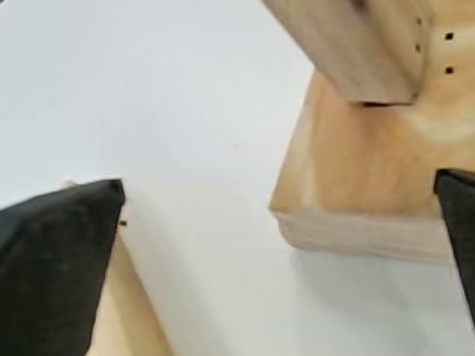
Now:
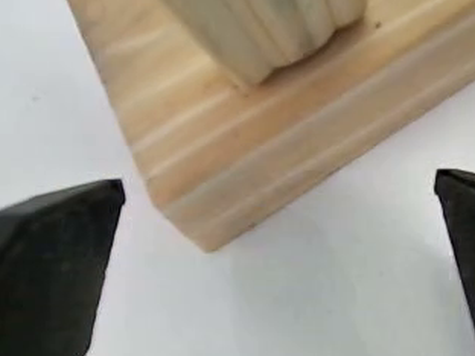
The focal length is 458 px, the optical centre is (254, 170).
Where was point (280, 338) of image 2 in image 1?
out of view
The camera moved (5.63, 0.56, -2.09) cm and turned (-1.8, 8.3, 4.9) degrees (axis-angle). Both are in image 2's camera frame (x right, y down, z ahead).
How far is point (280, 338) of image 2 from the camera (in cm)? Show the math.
Match in image 1: out of view, so can't triangulate
Depth by eye: about 12.3 cm
